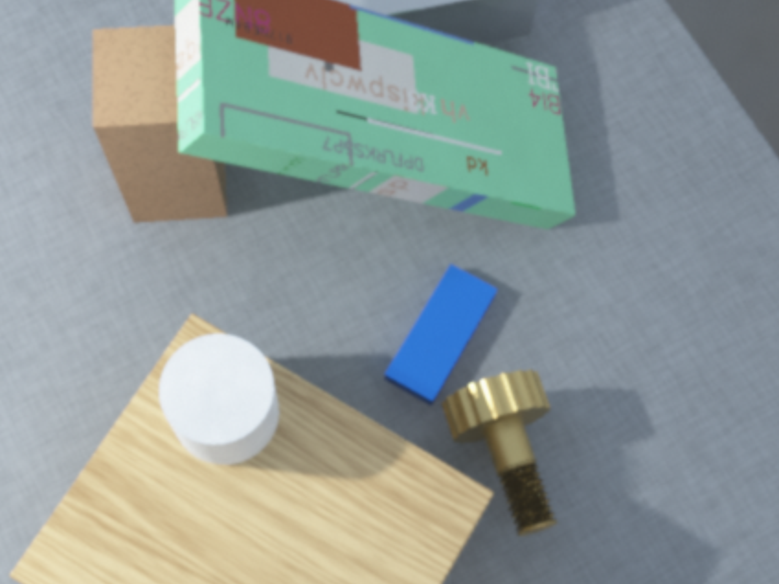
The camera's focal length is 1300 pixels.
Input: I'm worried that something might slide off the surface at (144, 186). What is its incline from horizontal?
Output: 90°.
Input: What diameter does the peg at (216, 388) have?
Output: 4.5 cm.
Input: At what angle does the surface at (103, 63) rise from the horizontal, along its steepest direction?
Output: 0°.
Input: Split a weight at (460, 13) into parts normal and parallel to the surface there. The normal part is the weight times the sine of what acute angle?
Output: 0°.
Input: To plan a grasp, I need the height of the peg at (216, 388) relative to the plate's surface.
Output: 4.0 cm.
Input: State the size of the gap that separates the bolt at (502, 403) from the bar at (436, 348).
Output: 0.7 cm.
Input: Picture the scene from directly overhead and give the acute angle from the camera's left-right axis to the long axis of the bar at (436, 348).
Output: 60°.
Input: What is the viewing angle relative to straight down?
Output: 19°.
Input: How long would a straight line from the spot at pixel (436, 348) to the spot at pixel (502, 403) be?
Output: 5.8 cm.
